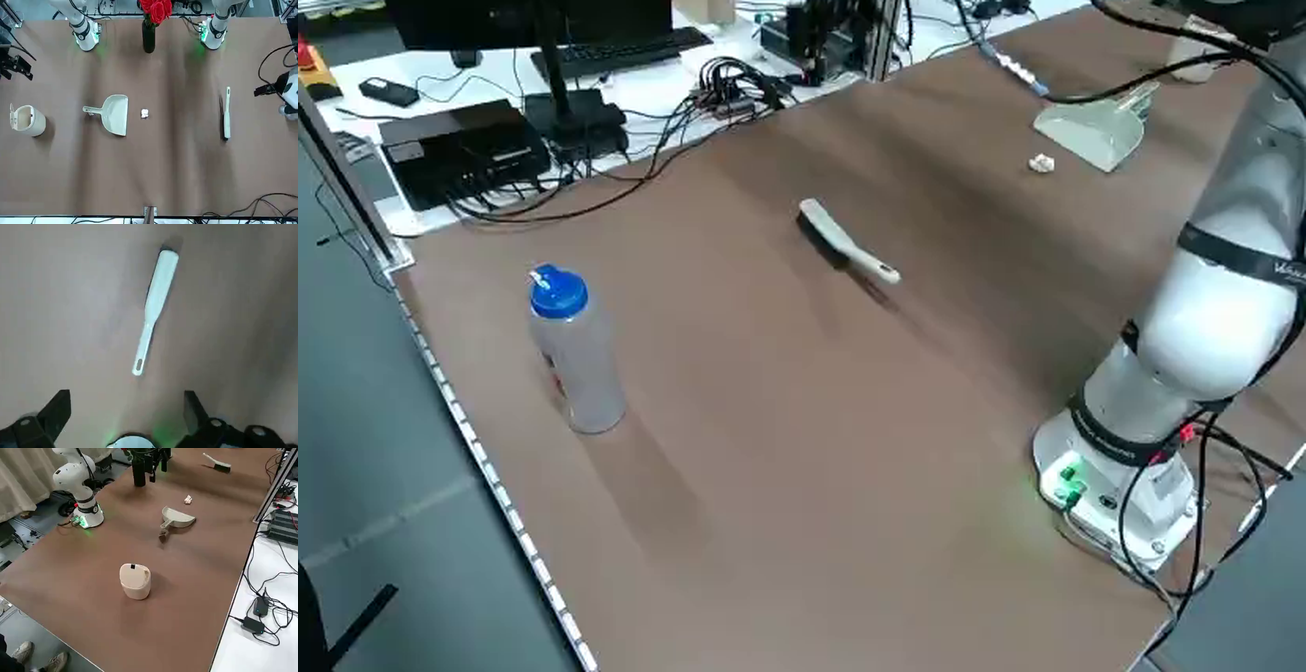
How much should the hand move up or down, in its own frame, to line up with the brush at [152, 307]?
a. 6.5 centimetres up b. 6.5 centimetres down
a. 6.5 centimetres up

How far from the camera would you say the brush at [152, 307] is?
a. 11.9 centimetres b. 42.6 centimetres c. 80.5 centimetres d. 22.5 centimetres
b. 42.6 centimetres

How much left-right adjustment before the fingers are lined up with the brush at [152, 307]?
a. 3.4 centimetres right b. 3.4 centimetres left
a. 3.4 centimetres right

